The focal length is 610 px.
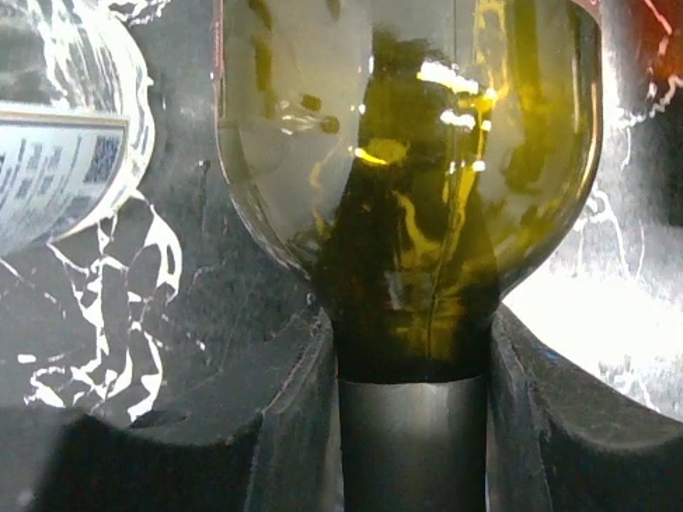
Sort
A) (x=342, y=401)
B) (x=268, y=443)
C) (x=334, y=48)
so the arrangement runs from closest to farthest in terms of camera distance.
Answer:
(x=268, y=443) < (x=334, y=48) < (x=342, y=401)

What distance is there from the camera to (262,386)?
90 millimetres

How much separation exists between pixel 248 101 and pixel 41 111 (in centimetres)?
6.5

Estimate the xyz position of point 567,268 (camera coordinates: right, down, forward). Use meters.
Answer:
(0.079, 0.005, 0.205)

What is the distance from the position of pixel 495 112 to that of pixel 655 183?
0.131 m

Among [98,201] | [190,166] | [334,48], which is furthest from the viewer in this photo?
[190,166]

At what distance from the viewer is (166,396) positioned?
0.757 feet

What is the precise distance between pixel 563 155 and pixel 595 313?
0.402ft

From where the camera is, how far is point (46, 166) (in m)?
0.153

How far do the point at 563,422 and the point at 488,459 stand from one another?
54mm

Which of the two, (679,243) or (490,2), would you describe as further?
(679,243)

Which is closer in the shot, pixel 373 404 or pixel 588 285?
pixel 373 404

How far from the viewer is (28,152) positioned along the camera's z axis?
5.64 inches

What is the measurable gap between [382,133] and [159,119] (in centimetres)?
13.8

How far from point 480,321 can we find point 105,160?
12.2 cm

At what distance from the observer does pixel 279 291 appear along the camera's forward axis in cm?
21.9

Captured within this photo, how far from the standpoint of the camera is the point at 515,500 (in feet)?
0.289

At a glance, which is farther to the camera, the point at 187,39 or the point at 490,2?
the point at 187,39

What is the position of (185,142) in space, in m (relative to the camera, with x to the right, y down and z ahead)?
(-0.052, -0.039, 0.214)

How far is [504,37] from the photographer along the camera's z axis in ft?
0.310

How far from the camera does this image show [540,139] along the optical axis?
9.9 centimetres

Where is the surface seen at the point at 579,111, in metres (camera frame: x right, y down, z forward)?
(0.043, -0.026, 0.104)

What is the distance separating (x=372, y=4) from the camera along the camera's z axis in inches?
3.69
